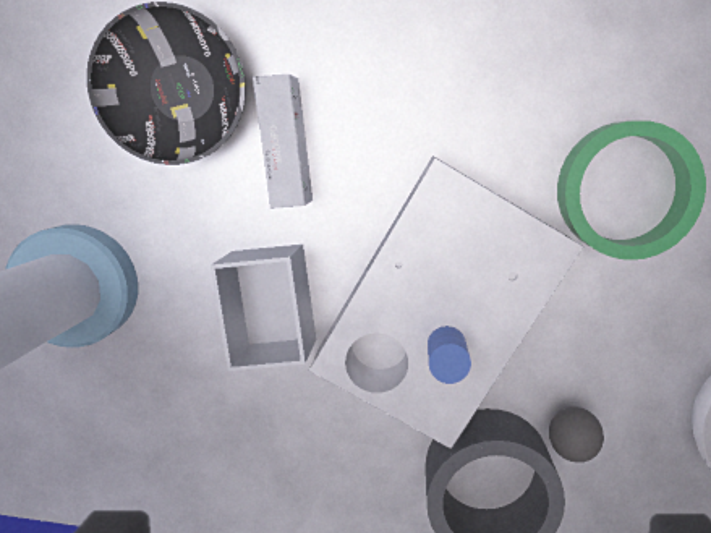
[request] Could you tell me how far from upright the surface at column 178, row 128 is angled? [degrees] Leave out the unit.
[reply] 62
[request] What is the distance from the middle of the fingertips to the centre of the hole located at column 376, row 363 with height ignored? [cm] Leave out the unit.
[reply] 9.8
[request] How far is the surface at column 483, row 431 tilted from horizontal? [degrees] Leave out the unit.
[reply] 90
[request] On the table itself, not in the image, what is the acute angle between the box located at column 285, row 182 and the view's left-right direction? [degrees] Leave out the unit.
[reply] 84
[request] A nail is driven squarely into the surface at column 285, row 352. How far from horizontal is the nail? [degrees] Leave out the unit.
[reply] 0
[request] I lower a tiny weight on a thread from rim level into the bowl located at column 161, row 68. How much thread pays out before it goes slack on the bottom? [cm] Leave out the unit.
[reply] 2.8
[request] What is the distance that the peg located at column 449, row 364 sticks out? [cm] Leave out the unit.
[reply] 3.4
